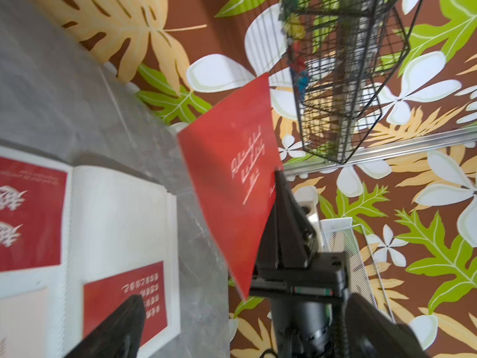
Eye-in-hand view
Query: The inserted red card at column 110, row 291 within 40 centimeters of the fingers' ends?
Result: Yep
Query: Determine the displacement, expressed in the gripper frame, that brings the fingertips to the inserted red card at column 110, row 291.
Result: Left: 16.3 centimeters, down: 14.9 centimeters, forward: 12.7 centimeters
